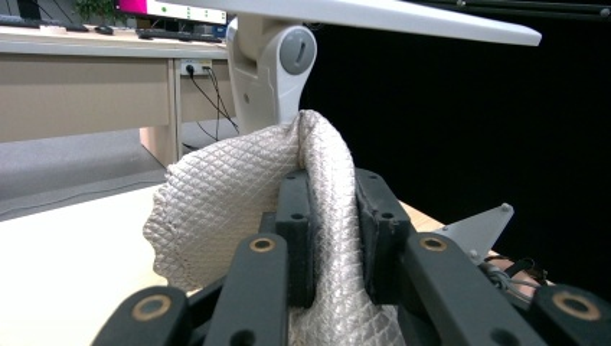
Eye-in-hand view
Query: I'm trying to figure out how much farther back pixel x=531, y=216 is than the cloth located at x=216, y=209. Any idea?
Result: 89.9 centimeters
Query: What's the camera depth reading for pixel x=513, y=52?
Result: 96.8 centimeters
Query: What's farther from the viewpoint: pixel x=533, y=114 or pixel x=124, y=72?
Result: pixel x=124, y=72
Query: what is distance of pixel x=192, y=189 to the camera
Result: 11.8 centimeters
